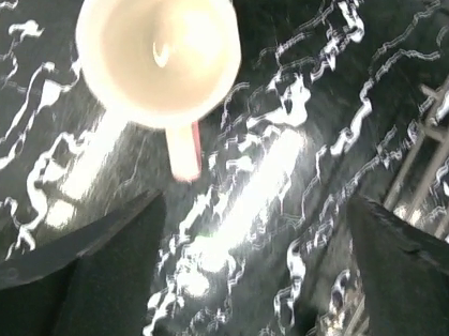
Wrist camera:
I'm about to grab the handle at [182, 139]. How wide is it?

0.7 inches

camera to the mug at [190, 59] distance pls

12.1 inches

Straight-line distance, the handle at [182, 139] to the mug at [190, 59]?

3.8 inches

